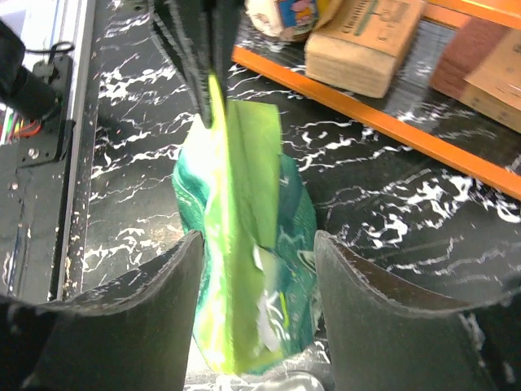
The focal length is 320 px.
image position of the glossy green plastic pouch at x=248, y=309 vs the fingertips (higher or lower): Lower.
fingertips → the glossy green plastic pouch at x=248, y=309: 4.3 centimeters.
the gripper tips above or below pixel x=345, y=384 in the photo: Above.
